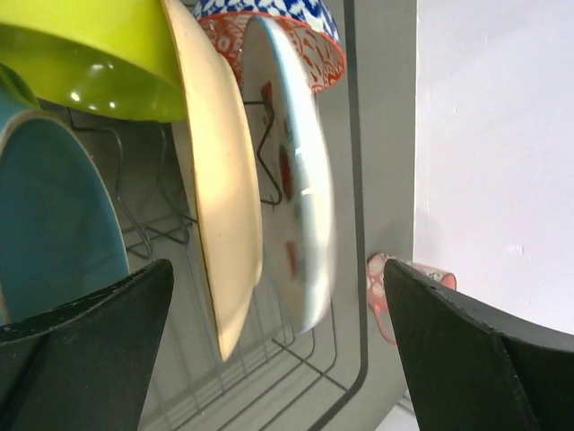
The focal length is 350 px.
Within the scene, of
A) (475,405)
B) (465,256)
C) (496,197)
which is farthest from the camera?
(465,256)

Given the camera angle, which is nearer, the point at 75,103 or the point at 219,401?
the point at 75,103

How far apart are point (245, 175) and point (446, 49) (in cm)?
49.8

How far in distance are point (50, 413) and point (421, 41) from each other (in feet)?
1.988

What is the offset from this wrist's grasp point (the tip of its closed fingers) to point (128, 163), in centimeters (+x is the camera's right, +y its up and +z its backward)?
(-12.2, 6.3, -12.8)

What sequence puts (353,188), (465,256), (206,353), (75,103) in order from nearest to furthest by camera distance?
(75,103)
(206,353)
(353,188)
(465,256)

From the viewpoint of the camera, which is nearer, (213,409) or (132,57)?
(132,57)

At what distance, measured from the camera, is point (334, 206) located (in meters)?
0.472

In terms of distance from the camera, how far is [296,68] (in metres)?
0.145

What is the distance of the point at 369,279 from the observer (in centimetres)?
53.3

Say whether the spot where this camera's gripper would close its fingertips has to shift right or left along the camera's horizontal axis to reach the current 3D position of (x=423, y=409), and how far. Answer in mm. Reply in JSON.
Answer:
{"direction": "right", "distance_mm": 46}

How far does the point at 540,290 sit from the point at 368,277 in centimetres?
25.8

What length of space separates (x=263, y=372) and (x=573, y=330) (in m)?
0.453

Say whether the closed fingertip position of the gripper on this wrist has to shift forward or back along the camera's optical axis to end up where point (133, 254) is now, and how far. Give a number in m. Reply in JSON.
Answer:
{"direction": "forward", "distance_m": 0.144}

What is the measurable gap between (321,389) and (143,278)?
49.2 centimetres

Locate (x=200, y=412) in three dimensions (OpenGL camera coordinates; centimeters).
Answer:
(-9.4, -21.0, -37.7)

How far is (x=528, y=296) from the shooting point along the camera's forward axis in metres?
0.536

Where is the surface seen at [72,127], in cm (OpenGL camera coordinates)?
(-15.1, 6.4, -24.4)

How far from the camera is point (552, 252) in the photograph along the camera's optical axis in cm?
49.3

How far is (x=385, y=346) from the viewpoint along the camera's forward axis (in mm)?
661

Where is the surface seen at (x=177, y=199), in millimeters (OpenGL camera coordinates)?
(-97, 17, -311)

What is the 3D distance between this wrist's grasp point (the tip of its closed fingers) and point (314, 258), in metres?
0.020

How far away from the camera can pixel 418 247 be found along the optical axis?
654 mm

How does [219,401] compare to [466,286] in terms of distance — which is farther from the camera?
[466,286]

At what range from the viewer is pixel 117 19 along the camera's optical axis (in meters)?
0.133

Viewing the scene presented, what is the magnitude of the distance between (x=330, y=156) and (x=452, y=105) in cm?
23.3

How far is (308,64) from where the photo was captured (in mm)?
244
